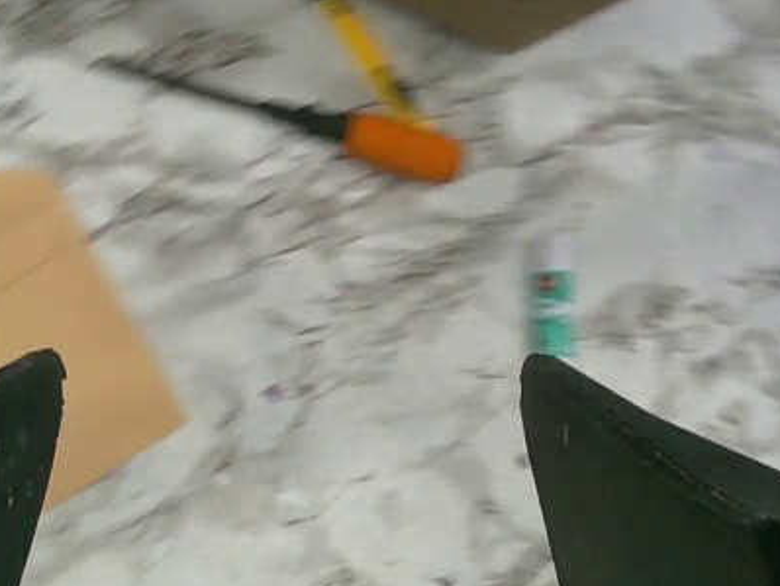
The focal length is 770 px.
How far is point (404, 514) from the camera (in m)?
0.390
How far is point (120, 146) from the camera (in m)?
0.353
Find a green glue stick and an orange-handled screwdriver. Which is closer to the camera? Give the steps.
Green glue stick: pixel (551, 255), depth ~ 44.8 cm
Orange-handled screwdriver: pixel (404, 147), depth ~ 38.8 cm
Comparison: 38.8 < 44.8
Answer: orange-handled screwdriver
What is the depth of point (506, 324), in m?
0.431
